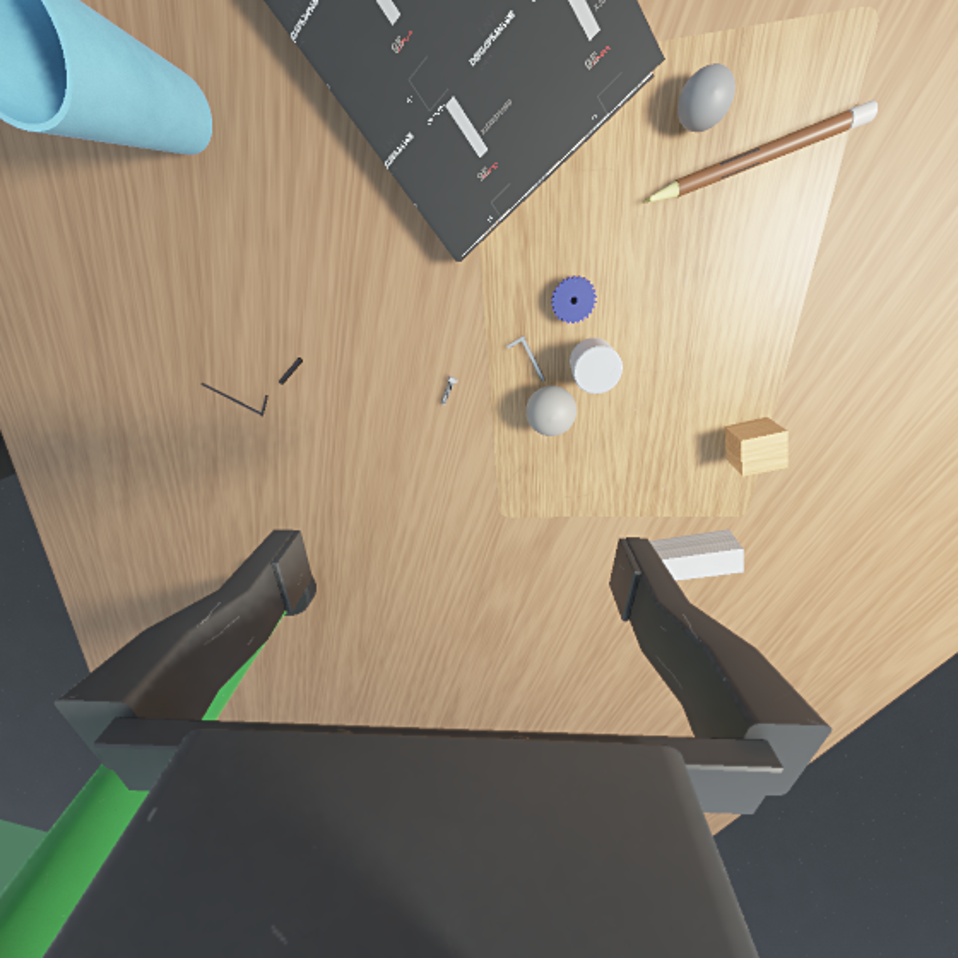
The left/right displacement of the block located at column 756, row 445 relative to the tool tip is 23 cm right.
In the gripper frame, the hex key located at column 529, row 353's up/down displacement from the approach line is 2 cm up.
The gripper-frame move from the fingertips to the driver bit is 18 cm left, 0 cm up and 26 cm forward.
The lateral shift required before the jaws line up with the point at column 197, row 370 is 28 cm left.
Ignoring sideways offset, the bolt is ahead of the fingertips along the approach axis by 25 cm.
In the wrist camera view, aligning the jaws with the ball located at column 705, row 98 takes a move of 13 cm right and 18 cm up.
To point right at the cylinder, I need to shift 9 cm right and 2 cm up.
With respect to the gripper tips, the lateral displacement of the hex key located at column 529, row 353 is 4 cm right.
